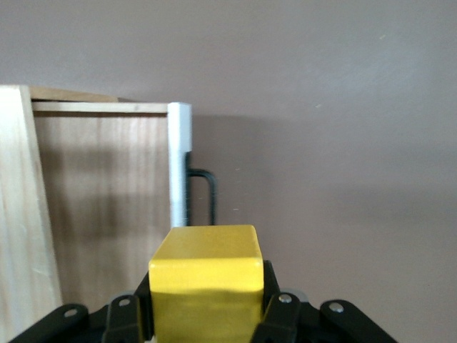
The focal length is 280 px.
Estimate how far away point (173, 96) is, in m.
0.445
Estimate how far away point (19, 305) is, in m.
0.294
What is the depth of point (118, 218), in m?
0.345
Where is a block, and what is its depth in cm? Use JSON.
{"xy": [206, 281], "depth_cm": 11.9}
